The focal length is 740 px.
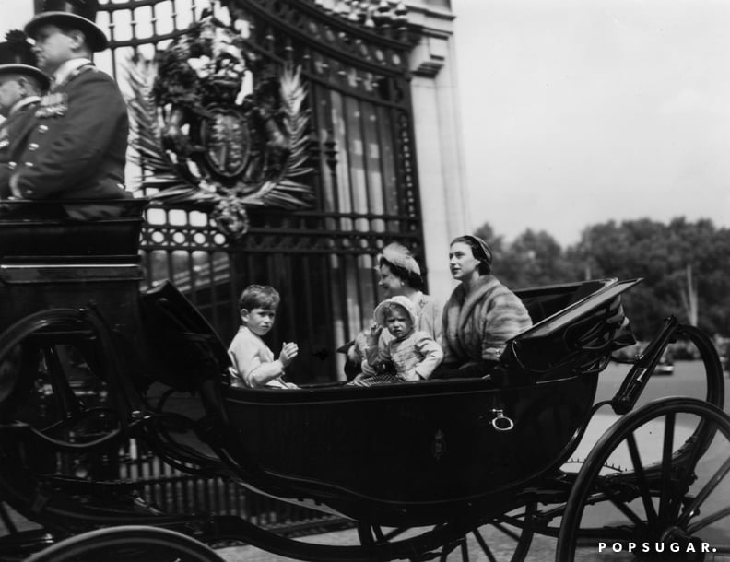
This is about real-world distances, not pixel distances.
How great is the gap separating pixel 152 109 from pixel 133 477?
2.34 metres

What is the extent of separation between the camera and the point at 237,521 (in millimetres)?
2453

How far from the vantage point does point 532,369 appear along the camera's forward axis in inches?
113

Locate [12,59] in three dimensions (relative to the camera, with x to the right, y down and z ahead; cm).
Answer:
(-172, -108, 361)

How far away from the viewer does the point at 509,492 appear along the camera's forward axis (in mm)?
2863

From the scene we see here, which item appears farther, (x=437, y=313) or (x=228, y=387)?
(x=437, y=313)

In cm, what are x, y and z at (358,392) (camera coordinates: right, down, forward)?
(-2, 39, 257)

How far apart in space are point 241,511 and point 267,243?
1832mm

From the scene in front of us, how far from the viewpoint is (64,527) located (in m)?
2.20

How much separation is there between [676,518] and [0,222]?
9.23 ft

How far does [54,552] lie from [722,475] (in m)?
2.71

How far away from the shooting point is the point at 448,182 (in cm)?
633

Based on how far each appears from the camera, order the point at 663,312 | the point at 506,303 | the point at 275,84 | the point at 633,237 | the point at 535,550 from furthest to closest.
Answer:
the point at 633,237, the point at 663,312, the point at 275,84, the point at 535,550, the point at 506,303

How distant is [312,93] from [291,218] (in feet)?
3.21

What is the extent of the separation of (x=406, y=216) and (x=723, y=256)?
4253cm

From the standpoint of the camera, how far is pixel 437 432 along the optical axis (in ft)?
8.86

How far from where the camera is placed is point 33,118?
2.73 m

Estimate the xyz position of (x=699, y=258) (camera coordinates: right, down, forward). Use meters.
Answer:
(20.38, -1.38, 45.19)

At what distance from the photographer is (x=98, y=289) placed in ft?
7.48

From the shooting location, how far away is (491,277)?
10.7 ft

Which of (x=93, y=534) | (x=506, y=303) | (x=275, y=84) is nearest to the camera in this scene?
(x=93, y=534)

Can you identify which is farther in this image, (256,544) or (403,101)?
(403,101)

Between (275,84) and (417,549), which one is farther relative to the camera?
(275,84)
